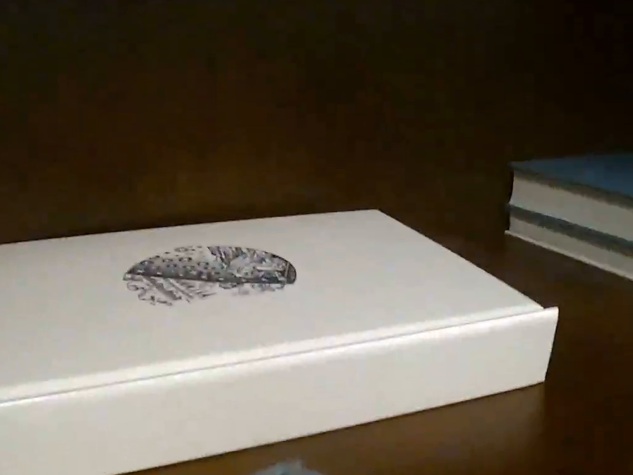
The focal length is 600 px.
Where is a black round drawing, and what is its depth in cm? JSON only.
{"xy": [182, 275], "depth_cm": 26.0}
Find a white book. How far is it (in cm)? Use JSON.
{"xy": [61, 361], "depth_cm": 18.6}
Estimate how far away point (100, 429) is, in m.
0.18
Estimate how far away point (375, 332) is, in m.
0.20
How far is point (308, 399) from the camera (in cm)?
20.3
